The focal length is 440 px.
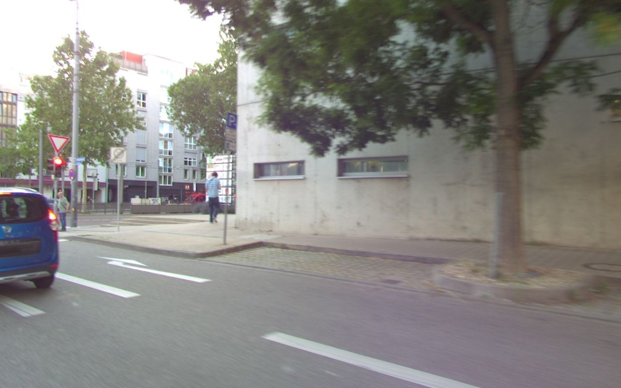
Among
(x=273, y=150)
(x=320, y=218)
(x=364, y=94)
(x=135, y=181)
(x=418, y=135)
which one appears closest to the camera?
(x=364, y=94)

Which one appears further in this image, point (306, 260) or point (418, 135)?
point (418, 135)

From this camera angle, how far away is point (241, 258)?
10609mm

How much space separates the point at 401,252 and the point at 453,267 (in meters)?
2.03

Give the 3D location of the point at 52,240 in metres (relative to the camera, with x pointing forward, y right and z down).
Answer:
(6.70, -4.02, 0.71)

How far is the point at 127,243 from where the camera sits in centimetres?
1323

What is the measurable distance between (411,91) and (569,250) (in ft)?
15.8

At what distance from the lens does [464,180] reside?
441 inches

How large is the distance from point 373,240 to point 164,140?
65542mm

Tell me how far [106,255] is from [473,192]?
9.60 meters

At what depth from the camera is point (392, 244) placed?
36.6ft

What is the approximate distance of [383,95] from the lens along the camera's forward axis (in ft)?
30.5

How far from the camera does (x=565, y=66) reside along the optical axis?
19.8 ft

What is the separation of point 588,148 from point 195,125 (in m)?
45.0

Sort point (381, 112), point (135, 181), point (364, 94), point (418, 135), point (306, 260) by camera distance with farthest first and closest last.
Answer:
point (135, 181), point (418, 135), point (306, 260), point (381, 112), point (364, 94)

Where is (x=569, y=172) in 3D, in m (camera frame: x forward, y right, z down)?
(10.24, 5.74, -0.47)

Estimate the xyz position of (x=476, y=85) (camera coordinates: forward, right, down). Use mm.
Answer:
(7819, 2852, -1825)

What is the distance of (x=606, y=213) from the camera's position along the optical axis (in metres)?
9.97

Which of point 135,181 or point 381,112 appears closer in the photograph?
point 381,112

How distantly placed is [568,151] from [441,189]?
2815 mm

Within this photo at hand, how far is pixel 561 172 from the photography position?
33.8ft

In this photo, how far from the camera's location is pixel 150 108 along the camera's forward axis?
6931 centimetres

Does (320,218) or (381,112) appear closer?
(381,112)
